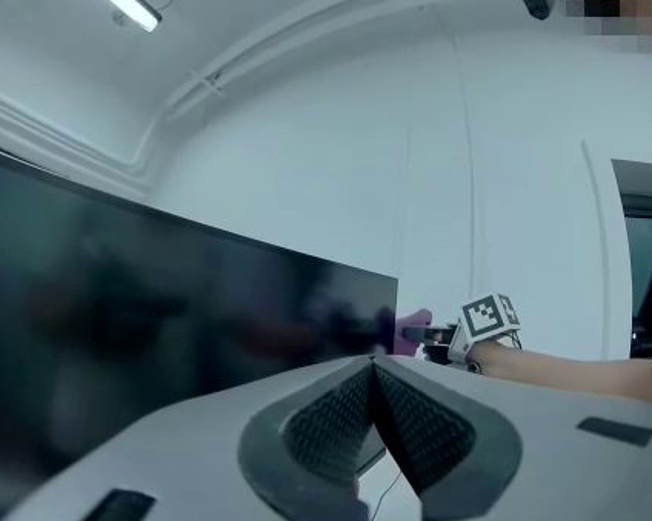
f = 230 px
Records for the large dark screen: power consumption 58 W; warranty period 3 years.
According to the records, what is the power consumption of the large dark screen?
The recorded power consumption of the screen is 58 W.
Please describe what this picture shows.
The picture shows a white-walled room seen from behind a pair of dark gripper fingers, with a large dark screen on the left and, on the right, a person's forearm fitted with a device bearing black-and-white markers, next to something purple.
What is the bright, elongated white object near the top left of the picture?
It is a ceiling light that is switched on.
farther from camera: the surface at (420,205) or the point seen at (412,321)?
the surface at (420,205)
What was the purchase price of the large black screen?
Cannot be determined from the photo.
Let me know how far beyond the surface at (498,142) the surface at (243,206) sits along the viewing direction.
85.4 centimetres
